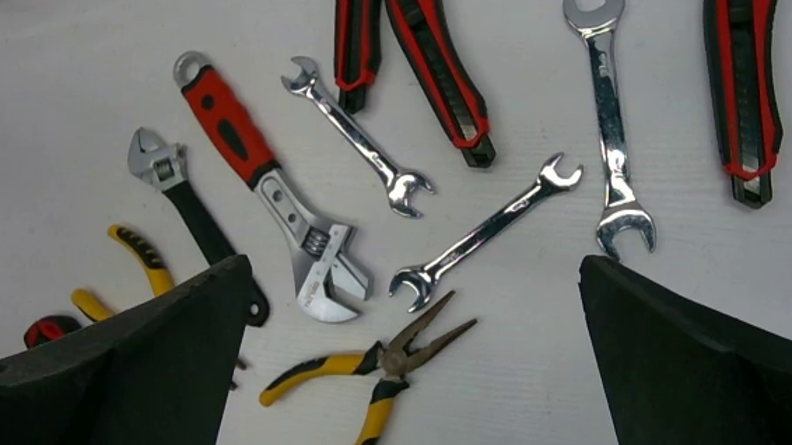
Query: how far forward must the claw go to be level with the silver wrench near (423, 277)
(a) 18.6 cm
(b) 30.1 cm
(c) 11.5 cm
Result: c
